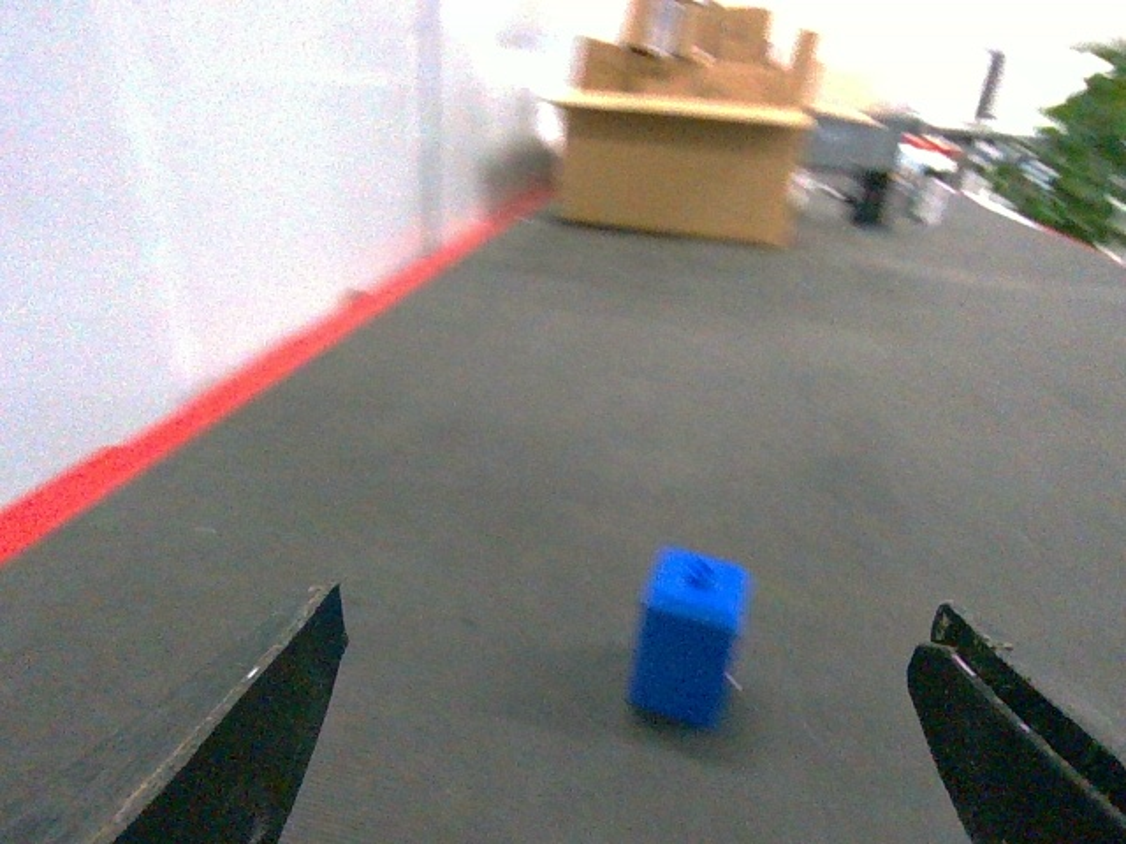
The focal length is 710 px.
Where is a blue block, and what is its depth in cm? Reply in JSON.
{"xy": [697, 596], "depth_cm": 32.8}
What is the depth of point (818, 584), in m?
0.457
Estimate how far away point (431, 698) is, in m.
0.356
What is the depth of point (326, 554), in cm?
45.3
